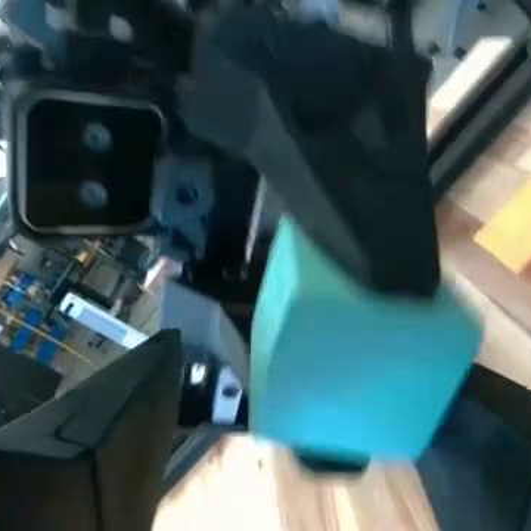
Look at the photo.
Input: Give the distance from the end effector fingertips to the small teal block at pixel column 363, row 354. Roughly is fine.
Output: That's about 4 cm.
